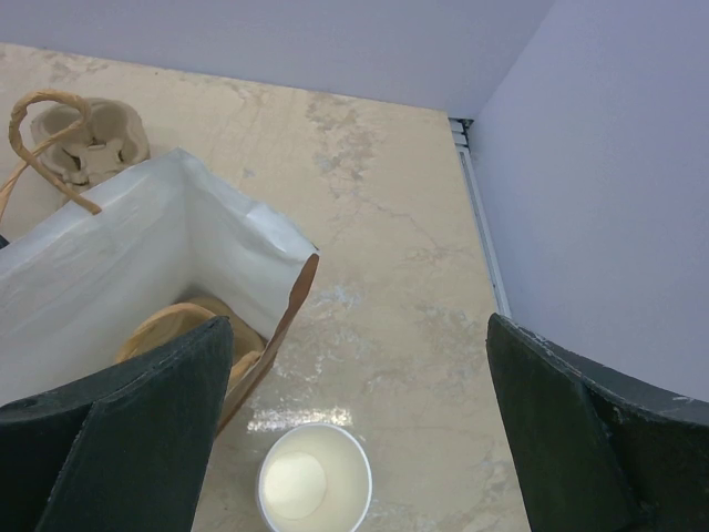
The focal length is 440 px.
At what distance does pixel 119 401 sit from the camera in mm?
79

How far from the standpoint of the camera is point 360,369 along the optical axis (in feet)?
1.69

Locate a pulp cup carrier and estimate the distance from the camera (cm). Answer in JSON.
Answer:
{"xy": [178, 321], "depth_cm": 41.6}

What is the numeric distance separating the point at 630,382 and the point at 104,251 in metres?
0.28

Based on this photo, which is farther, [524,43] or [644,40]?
[524,43]

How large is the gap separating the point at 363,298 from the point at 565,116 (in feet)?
1.19

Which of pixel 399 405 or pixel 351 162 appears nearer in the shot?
pixel 399 405

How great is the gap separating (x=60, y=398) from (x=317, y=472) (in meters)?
0.40

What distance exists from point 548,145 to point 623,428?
61.0 cm

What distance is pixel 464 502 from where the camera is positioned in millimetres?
480

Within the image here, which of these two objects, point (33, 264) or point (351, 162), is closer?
point (33, 264)

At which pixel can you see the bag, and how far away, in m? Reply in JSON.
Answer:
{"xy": [145, 255], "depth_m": 0.315}

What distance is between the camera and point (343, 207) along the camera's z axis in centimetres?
61.2

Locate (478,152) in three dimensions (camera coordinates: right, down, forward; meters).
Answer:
(0.203, -0.214, 0.771)

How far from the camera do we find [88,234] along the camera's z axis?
0.809 feet

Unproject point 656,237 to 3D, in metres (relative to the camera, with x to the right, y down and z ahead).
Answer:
(0.305, -0.037, 0.449)

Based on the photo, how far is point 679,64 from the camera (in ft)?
1.43

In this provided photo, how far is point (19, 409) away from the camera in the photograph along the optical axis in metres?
0.07

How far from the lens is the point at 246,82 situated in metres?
0.67

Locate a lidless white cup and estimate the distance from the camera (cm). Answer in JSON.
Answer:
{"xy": [312, 488], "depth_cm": 42.7}
